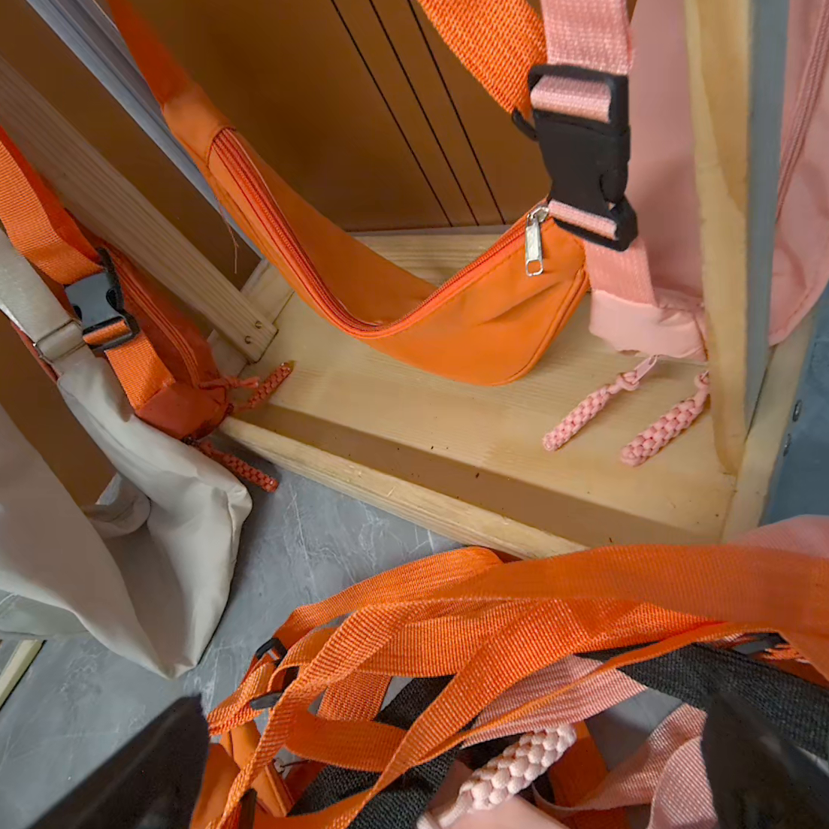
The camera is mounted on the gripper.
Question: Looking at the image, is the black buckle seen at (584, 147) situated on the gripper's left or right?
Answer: Should be right.

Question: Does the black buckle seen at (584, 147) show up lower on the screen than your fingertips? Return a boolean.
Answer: False.

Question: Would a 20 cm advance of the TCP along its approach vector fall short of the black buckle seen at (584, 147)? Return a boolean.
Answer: false

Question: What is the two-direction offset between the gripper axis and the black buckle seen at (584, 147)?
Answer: Move the gripper 4.6 cm right and 9.3 cm up.

